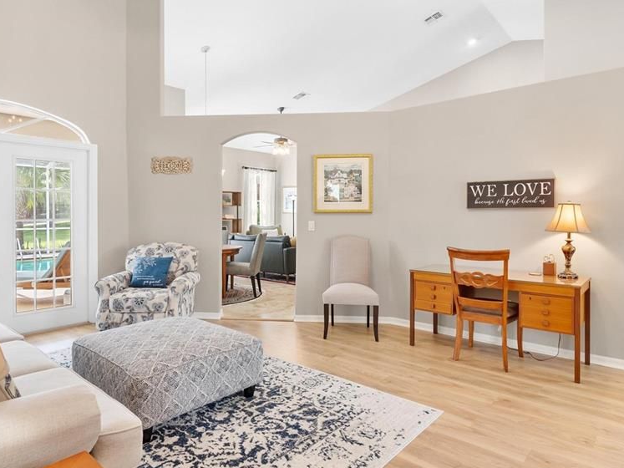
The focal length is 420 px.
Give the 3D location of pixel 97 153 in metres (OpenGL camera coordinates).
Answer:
(-2.44, 0.92, -4.55)

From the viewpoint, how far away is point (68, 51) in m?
4.22

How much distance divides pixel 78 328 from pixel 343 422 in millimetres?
3348

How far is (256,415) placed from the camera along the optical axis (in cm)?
264

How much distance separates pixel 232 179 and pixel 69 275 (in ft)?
20.0

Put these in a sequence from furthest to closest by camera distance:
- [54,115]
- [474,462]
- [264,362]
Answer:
[54,115] > [264,362] > [474,462]

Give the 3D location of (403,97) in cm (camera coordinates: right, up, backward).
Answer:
(183, 279, -853)

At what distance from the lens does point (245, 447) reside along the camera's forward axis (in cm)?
229

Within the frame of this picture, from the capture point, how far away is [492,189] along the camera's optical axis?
419 centimetres

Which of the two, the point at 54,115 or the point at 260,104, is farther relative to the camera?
the point at 260,104

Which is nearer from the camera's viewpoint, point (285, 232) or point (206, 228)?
point (206, 228)

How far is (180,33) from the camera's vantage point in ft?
17.4

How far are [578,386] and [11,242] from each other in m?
5.10

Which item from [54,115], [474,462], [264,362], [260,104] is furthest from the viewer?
[260,104]

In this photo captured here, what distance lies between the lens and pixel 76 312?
455cm

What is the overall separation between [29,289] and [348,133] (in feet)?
12.6

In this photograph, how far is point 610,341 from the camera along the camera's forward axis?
3.69m

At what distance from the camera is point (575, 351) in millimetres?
3289

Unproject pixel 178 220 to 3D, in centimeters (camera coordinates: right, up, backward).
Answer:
(-160, 17, -487)

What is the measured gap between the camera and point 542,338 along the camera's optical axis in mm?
3960

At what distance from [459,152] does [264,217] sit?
7.37 meters

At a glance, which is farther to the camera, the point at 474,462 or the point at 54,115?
the point at 54,115

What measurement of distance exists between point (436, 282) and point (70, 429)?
3314mm
